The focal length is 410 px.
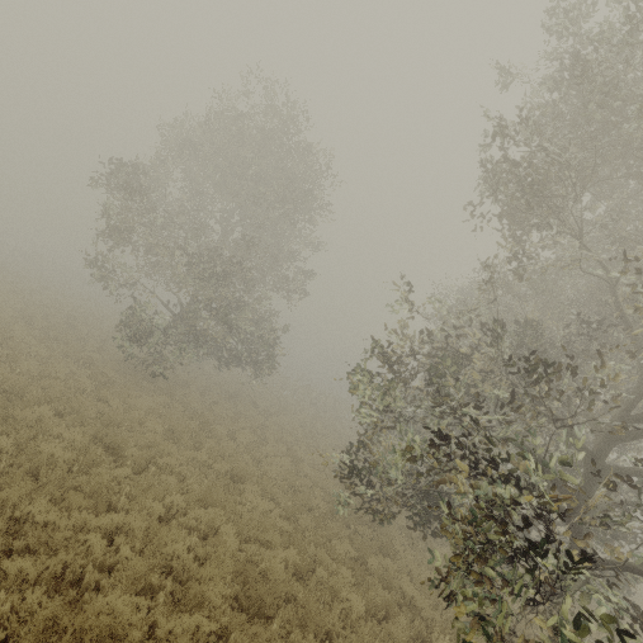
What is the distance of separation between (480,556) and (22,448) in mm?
9582

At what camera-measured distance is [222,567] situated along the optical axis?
7928 millimetres

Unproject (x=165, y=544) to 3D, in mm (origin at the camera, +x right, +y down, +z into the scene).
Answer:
(-3000, 4281, 8027)

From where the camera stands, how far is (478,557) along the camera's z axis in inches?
193

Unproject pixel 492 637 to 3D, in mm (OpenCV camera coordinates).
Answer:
(2058, 3784, 4967)

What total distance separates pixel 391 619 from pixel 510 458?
5.12 meters

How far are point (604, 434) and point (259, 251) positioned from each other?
59.5ft

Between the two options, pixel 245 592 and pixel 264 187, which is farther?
pixel 264 187

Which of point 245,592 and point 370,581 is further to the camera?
point 370,581

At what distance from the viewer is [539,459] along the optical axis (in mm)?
9452

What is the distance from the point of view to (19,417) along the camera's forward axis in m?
10.0

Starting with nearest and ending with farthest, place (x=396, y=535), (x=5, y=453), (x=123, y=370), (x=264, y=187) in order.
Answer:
(x=5, y=453)
(x=396, y=535)
(x=123, y=370)
(x=264, y=187)

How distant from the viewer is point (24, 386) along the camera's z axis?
40.2ft

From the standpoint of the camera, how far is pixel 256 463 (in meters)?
15.0

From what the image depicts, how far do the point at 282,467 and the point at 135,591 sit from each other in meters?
9.27

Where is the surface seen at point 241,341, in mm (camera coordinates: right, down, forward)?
(-4466, 1098, 22850)

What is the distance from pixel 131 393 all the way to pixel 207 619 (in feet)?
38.3

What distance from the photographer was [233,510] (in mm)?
9996

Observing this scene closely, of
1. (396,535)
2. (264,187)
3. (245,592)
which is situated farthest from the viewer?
(264,187)

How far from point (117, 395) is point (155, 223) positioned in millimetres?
10360

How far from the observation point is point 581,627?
4.41 m

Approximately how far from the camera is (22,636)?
5151 millimetres

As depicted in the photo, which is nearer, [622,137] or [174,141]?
[622,137]
